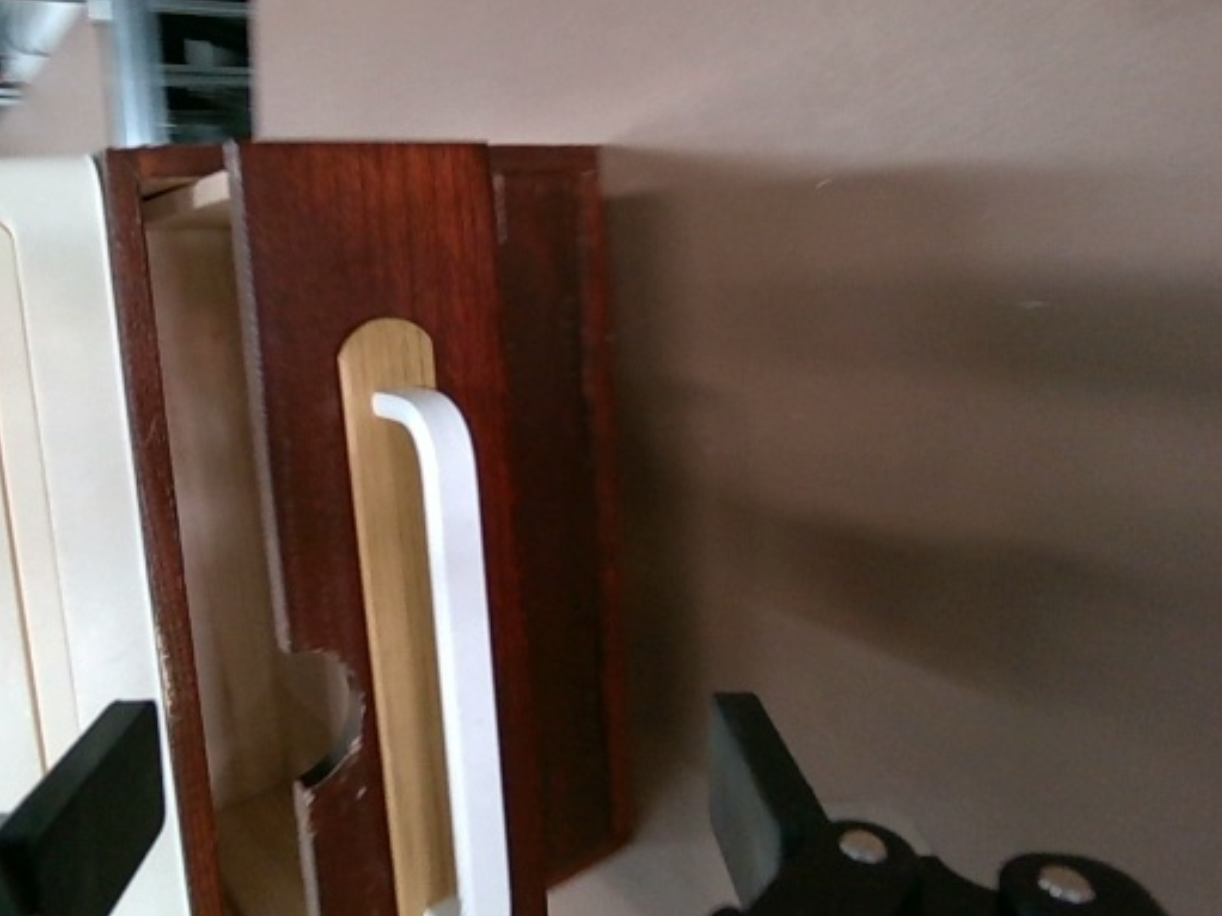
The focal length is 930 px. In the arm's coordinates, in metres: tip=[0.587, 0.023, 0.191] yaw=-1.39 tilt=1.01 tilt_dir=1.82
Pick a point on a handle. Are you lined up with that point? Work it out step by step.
Handle: pixel (448, 663)
Going straight down, the gripper lands at: (1008, 465)
Gap right in the image ≈ -0.064 m
Gap up in the image ≈ -0.045 m
Image right, in the arm's axes = (cos(yaw), sin(yaw)) = (cos(-1.39), sin(-1.39)) = (0.180, -0.984)
Image up, in the arm's axes = (-sin(yaw), cos(yaw)) = (0.984, 0.180)
Move = gap right × image right + gap up × image up = -0.064 × (0.180, -0.984) + (-0.045) × (0.984, 0.180) = (-0.056, 0.055) m
Goal = tip + move = (0.587, 0.023) + (-0.056, 0.055) = (0.531, 0.078) m
Length of the move = √((-0.056)² + 0.055²) = 0.078 m
Lined up (within 0.02 m)? 0.078 ≥ 0.02, so no
